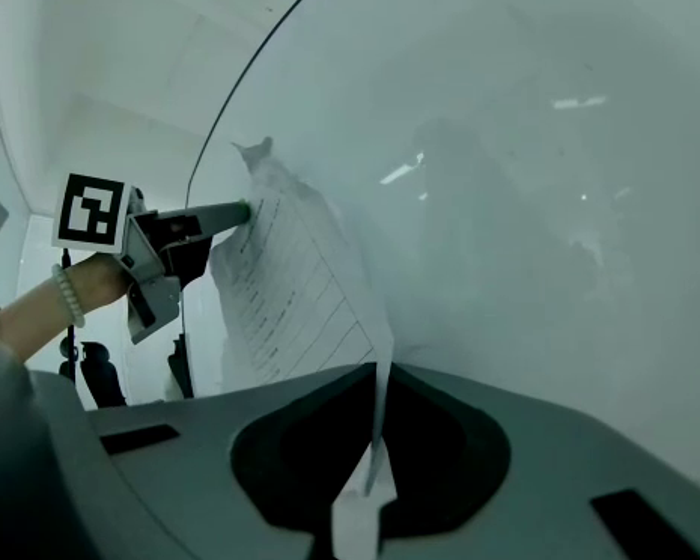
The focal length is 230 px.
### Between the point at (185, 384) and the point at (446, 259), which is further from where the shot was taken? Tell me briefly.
I think the point at (185, 384).

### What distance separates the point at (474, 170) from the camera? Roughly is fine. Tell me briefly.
Estimated at 8 centimetres.

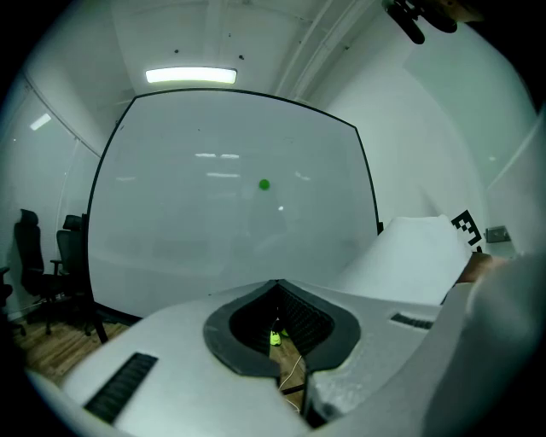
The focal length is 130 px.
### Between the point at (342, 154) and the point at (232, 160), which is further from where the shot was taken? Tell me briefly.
I think the point at (342, 154).

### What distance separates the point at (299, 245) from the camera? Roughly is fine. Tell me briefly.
Estimated at 39 centimetres.

